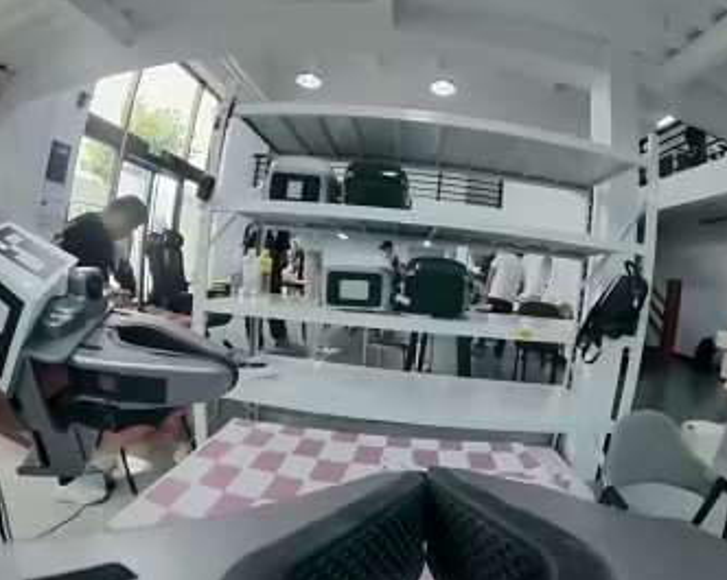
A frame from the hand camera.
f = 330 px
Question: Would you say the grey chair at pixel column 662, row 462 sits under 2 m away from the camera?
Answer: yes

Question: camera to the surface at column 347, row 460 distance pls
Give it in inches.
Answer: 28 in from the camera.

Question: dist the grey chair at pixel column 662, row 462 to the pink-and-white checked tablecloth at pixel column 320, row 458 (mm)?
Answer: Roughly 1192 mm.

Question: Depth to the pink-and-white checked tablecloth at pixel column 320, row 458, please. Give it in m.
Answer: About 0.73 m.

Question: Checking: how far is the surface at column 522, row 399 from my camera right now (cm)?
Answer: Roughly 154 cm.

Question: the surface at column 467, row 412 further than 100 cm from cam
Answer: yes

